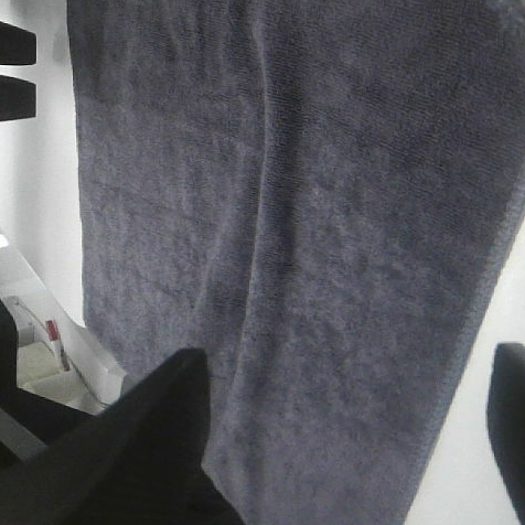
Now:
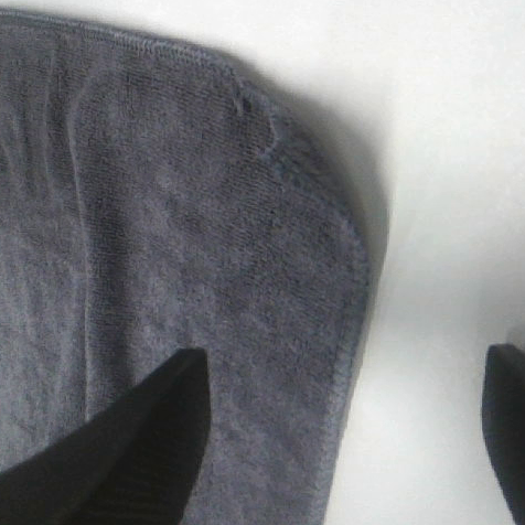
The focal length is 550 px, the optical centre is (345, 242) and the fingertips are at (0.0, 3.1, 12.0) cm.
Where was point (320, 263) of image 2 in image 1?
[504, 117]
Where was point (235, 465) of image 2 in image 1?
[393, 300]
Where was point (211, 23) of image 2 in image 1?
out of view
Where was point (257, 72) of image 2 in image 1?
out of view
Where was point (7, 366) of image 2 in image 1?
[155, 240]
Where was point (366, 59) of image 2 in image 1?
out of view
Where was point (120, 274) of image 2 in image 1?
[294, 144]
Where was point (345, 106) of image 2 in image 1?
out of view
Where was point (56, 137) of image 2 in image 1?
[237, 24]
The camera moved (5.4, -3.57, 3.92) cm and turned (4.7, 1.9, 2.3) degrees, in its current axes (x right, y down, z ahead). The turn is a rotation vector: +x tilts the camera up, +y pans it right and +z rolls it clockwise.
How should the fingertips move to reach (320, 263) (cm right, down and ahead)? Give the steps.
In image 1: (504, 117)
Lens distortion: small
Without the rotation = (504, 117) rotated by (-4.7, -1.9, -2.3) degrees = (478, 159)
Shift in x = 478 - 320 = 158 px
Pixels from centre = 478 - 345 = 133 px
Depth = (focal length × move right - pixels from centre × move ahead) / shift = (550 × 5.4 - 133 × 3.92) / 158 = (2970 - 521.36) / 158 = 2448.64 / 158 = 15.5 cm
Right of the camera = (x - centre x) × depth / focal length = (320 - 345) × 15.5 / 550 = -0.7 cm
Down from the camera = (y - centre y) × depth / focal length = (263 - 242) × 15.5 / 550 = 0.6 cm
Offset = (right, down, depth) - fingertips = (-0.7, 0.6, 15.5) - (0.0, 3.1, 12.0) = (-0.7, -2.5, 3.5) cm
If I closed now, would that point be between the fingertips? no
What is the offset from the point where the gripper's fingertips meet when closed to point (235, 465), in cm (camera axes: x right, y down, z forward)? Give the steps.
In image 1: (393, 300)
Lens distortion: small
Without the rotation = (393, 300) rotated by (-4.7, -1.9, -2.3) degrees = (378, 344)
Shift in x = 378 - 235 = 143 px
Pixels from centre = 378 - 345 = 33 px
Depth = (focal length × move right - pixels from centre × move ahead) / shift = (550 × 5.4 - 33 × 3.92) / 143 = (2970 - 129.36) / 143 = 2840.64 / 143 = 19.9 cm
Right of the camera = (x - centre x) × depth / focal length = (235 - 345) × 19.9 / 550 = -4.0 cm
Down from the camera = (y - centre y) × depth / focal length = (465 - 242) × 19.9 / 550 = 8.1 cm
Offset = (right, down, depth) - fingertips = (-4.0, 8.1, 19.9) - (0.0, 3.1, 12.0) = (-4.0, 5.0, 7.9) cm
If I closed now, would that point be between the fingertips? no
